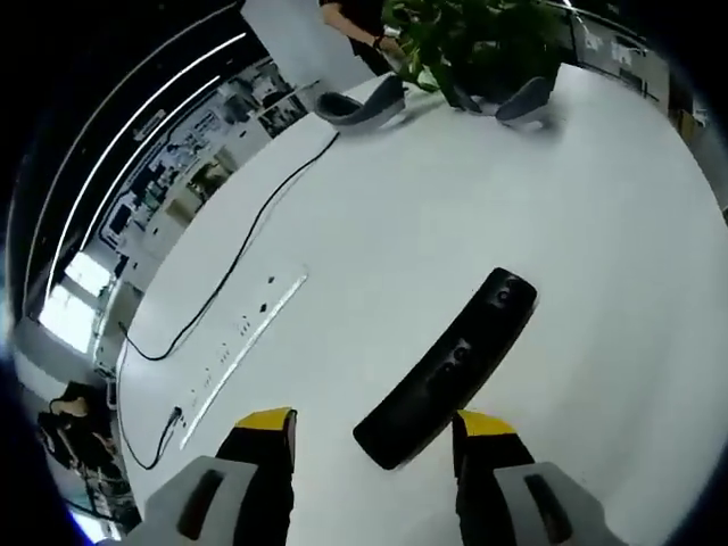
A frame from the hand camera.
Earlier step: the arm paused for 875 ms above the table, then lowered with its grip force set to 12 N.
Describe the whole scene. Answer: Two gripper fingers with yellow tips reach over a large white table holding a long black object with round marks on it. A thin black cable runs along the left side, and two curved grey objects sit near a leafy green plant at the far edge. A person and a cluttered indoor workspace are visible in the background.
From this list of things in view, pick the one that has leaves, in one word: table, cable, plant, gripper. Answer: Plant
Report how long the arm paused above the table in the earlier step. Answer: The arm paused for 875 ms.
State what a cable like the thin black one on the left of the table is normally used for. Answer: Carrying power or data
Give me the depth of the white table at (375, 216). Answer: approx. 0.238 m
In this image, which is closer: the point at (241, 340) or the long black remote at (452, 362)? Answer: the long black remote
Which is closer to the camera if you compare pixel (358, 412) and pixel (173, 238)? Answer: pixel (358, 412)
